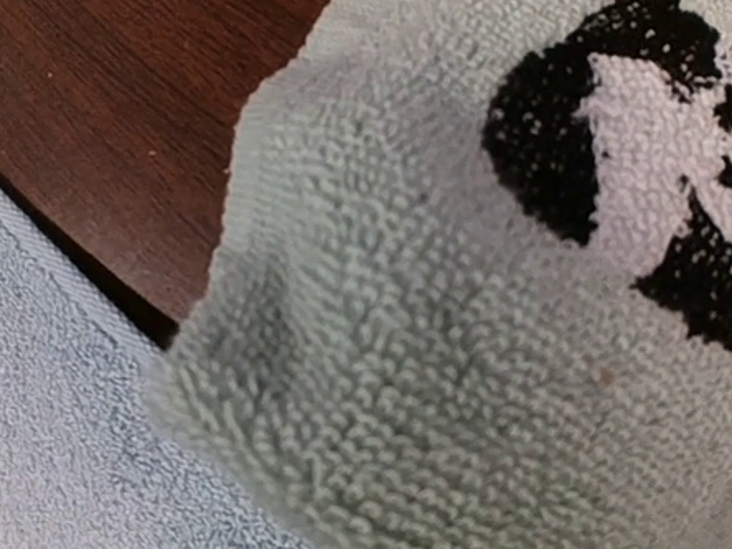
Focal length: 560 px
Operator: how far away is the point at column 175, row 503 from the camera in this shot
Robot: 4.3 in
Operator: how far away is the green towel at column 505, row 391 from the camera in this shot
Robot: 1.8 in
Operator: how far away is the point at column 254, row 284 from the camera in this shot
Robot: 2.3 in
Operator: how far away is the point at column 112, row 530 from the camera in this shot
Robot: 4.5 in
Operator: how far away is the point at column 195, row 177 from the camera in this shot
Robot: 3.9 in
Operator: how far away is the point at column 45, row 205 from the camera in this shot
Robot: 4.3 in
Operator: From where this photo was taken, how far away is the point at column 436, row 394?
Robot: 1.8 in
